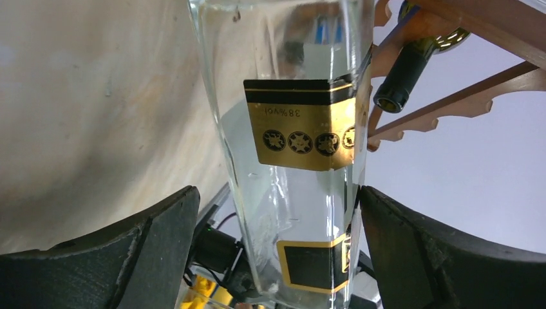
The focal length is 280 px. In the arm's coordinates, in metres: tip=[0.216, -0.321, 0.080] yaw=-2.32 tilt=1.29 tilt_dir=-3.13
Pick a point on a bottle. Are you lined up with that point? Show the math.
Bottle: pixel (391, 96)
Spot straight below the gripper: (157, 140)
Error right in the picture ≈ 0.101 m
Error up in the picture ≈ -0.112 m (as if seen from straight overhead; perspective puts the point's pixel above the landing spot)
Picture right, in the arm's axes = (cos(yaw), sin(yaw)) = (cos(-2.32), sin(-2.32)) = (-0.681, -0.732)
Picture up, in the arm's axes = (-sin(yaw), cos(yaw)) = (0.732, -0.681)
Move = error right · picture right + error up · picture up = 0.101 · (-0.681, -0.732) + (-0.112) · (0.732, -0.681) = (-0.151, 0.002) m
Goal = tip + move = (0.216, -0.321) + (-0.151, 0.002) = (0.065, -0.319) m
Distance to move = √((-0.151)² + 0.002²) = 0.151 m
Lined up (within 0.02 m)? 0.151 ≥ 0.02, so no
